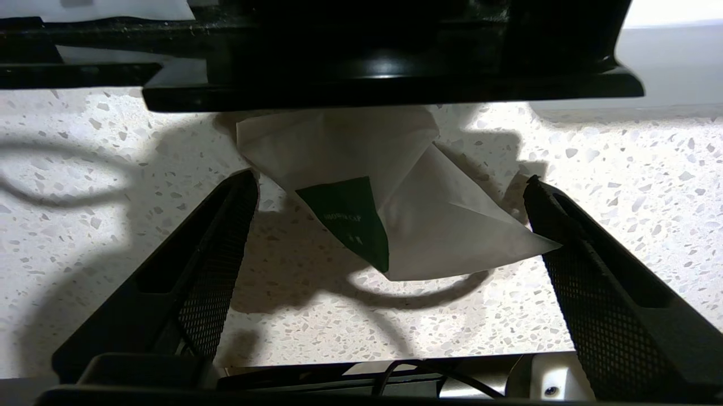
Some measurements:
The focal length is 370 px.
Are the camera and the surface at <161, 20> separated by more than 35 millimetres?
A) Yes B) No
A
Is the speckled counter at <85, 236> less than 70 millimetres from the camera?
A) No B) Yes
A
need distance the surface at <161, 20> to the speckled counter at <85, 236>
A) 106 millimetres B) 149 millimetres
A
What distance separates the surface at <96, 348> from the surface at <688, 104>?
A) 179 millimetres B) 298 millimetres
A
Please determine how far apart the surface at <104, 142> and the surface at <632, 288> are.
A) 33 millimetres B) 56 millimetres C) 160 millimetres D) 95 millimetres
C
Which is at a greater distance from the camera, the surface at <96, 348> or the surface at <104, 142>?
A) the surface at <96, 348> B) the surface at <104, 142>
B
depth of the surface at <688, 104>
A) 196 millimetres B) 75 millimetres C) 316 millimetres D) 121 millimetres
D
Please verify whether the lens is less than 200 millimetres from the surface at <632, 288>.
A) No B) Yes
B
